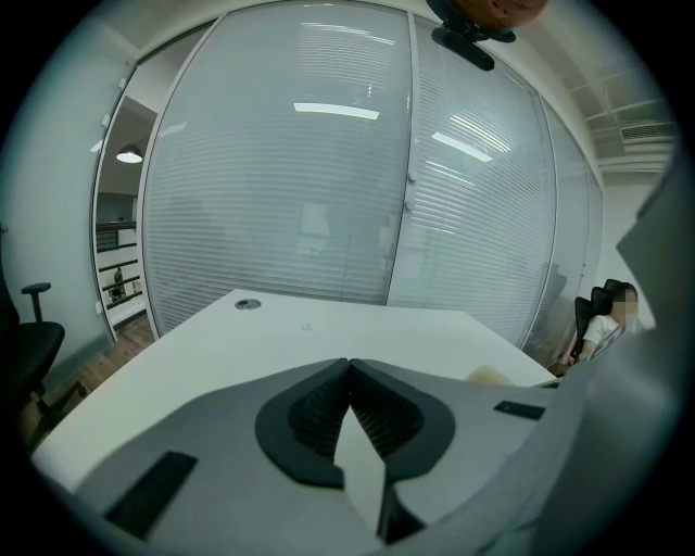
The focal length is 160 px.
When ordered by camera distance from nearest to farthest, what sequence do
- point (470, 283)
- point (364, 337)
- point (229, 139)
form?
point (364, 337)
point (229, 139)
point (470, 283)

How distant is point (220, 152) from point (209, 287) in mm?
470

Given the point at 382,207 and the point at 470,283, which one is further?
the point at 470,283

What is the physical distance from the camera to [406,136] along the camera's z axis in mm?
425

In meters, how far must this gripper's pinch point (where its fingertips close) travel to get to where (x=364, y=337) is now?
0.23

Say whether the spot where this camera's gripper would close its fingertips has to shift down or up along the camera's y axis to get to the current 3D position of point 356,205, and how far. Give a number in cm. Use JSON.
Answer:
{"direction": "up", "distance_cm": 26.5}

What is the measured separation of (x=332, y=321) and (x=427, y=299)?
39.0cm

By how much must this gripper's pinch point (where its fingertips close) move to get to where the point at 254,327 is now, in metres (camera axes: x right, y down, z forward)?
(-0.188, 0.051, 0.185)

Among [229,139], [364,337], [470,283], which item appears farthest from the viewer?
[470,283]

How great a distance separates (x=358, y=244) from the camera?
0.51 meters

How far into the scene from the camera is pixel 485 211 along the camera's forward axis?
1.636 ft

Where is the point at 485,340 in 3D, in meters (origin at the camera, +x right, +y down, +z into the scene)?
(0.366, 0.171, 0.334)

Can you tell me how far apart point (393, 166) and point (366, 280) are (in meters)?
0.38

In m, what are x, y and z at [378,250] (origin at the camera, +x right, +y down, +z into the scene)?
(0.106, -0.080, 0.518)

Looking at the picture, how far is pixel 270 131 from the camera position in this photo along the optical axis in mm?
392

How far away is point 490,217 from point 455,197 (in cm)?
19.4

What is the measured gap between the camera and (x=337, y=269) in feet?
1.72

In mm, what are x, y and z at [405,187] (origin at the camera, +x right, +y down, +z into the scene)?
(190, -277, 465)

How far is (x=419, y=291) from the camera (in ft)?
1.84

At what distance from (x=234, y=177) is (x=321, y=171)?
0.28 m

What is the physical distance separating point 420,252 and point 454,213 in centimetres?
19.3

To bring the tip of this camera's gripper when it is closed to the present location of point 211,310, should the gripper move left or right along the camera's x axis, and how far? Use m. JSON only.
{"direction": "left", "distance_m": 0.318}

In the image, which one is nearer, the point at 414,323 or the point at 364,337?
the point at 364,337

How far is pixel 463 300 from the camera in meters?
0.58

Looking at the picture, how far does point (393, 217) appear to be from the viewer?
1.621 ft

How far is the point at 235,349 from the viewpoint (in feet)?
0.74

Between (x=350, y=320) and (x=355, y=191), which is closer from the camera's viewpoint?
(x=350, y=320)
